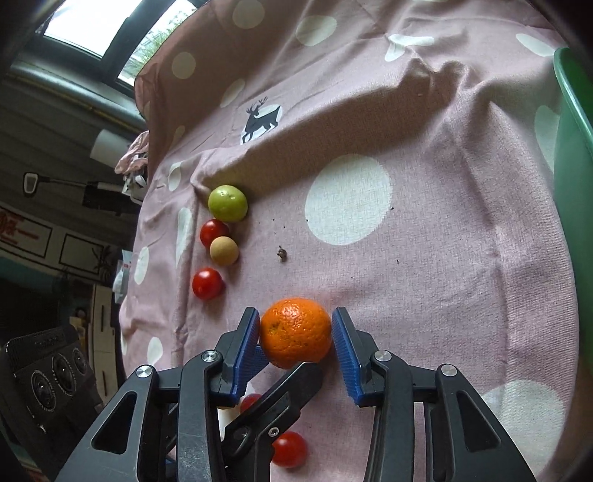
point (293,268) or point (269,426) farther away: point (293,268)
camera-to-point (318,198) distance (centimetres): 16.8
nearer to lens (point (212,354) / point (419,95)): point (212,354)
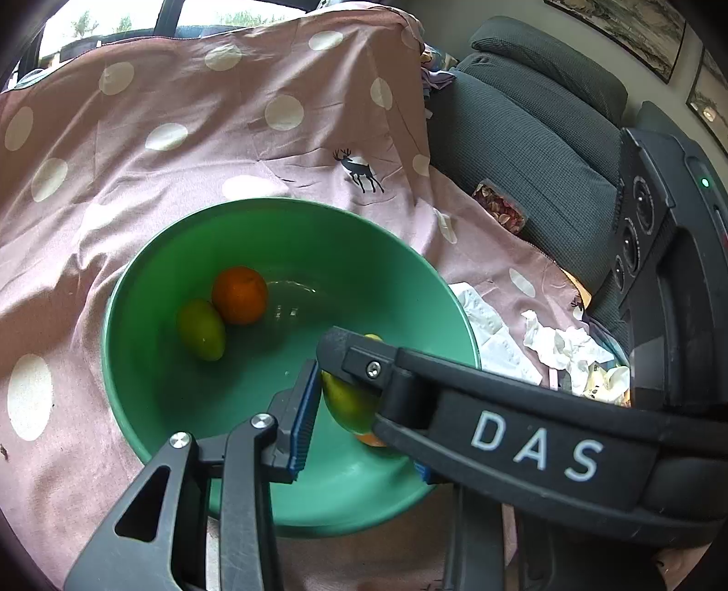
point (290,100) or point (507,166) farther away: point (507,166)
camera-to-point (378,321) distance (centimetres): 22.4
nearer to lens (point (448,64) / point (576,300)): point (576,300)
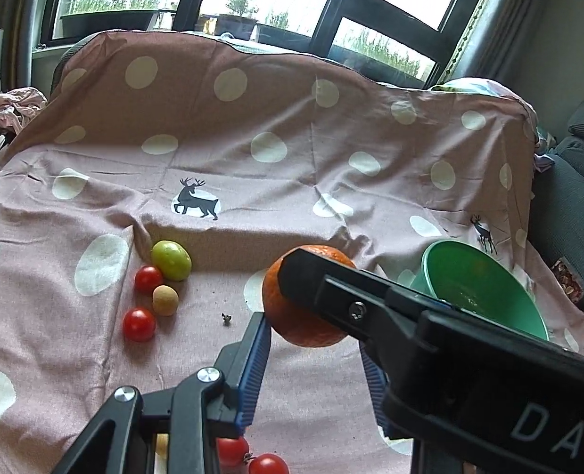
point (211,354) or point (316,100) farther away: point (316,100)
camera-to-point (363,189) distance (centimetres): 51.7
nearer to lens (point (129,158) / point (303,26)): point (129,158)
